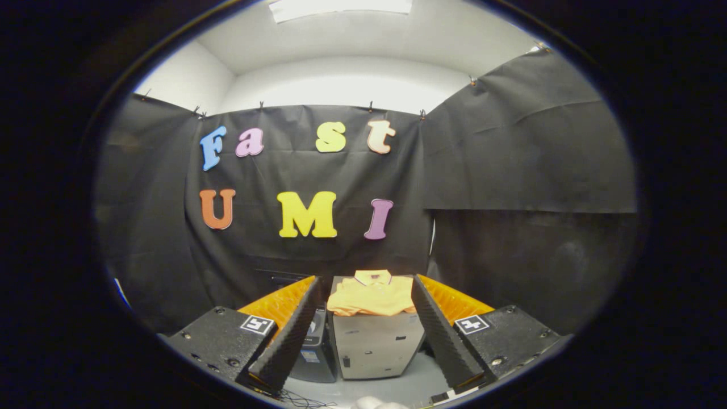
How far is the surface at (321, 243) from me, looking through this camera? I'd say 107.5 cm.
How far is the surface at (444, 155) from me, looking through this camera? Maybe 92.6 cm.
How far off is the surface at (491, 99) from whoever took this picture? I'd say 48.8 cm.
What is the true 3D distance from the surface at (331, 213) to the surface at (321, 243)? Looks like 22.8 cm.
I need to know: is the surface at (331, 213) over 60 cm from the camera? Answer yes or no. Yes.
